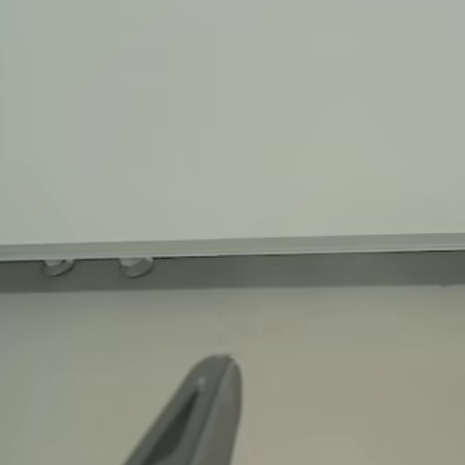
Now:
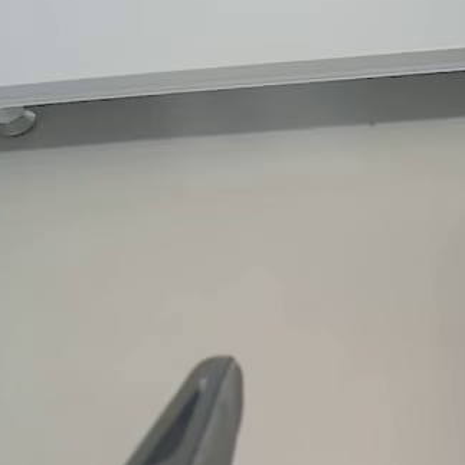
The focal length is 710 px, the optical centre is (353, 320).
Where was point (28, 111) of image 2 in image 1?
[148, 258]
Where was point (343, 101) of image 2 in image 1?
[421, 265]
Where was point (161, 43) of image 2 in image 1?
[275, 216]
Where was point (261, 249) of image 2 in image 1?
[348, 396]
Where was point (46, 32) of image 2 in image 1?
[181, 202]
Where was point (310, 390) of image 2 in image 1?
out of view
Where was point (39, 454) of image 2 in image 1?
out of view
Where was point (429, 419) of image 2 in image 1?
out of view
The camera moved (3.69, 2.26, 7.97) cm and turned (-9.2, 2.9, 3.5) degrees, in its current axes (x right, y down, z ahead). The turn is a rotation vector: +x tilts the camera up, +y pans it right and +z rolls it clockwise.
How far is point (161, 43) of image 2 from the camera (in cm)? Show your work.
Same point in image 1: (275, 216)
Lens distortion: small
With the camera's turn undone = (275, 216) rotated by (9.2, -2.9, -3.5) degrees = (225, 101)
Parallax in x = 225 - 161 = 64 px
Pixels from centre = 225 - 353 = -128 px
Depth = (focal length * move right - pixels from centre * move ahead) / parallax = (710 * 3.69 - (-128) * 7.97) / 64 = (2619.9 - (-1020.16)) / 64 = 3640.06 / 64 = 56.9 cm
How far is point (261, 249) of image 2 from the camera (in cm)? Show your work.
Same point in image 1: (348, 396)
Lens distortion: small
With the camera's turn undone = (348, 396) rotated by (9.2, -2.9, -3.5) degrees = (313, 283)
Parallax in x = 313 - 261 = 52 px
Pixels from centre = 313 - 353 = -40 px
Depth = (focal length * move right - pixels from centre * move ahead) / parallax = (710 * 3.69 - (-40) * 7.97) / 52 = (2619.9 - (-318.8)) / 52 = 2938.7 / 52 = 56.5 cm
